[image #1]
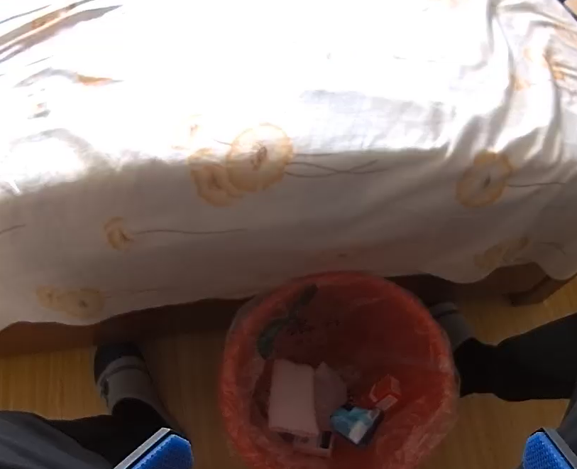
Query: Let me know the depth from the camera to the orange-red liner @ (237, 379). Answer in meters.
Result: Roughly 0.529 metres
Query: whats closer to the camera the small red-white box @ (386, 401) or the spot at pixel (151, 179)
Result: The spot at pixel (151, 179)
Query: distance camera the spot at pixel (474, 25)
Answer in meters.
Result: Roughly 0.536 metres
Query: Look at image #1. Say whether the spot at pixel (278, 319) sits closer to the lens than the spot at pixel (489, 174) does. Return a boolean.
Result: False
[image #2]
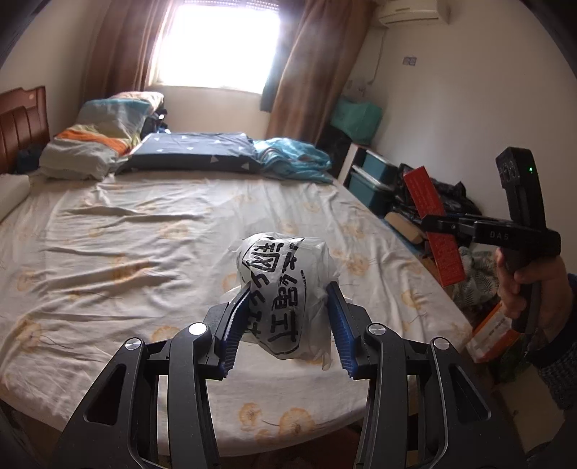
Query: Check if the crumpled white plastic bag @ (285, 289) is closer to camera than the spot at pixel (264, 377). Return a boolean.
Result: True
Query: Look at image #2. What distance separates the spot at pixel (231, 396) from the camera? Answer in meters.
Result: Roughly 0.260 metres
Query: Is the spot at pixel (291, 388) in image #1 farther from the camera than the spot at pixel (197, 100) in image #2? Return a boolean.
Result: False
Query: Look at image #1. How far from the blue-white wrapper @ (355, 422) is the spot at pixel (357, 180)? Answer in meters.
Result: Roughly 0.386 metres
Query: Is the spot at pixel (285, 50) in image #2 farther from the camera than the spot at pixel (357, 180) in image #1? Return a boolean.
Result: True
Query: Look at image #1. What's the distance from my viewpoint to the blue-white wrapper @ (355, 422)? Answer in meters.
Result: Roughly 0.601 metres
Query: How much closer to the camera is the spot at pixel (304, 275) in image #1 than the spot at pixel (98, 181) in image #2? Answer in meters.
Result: 0.121 metres
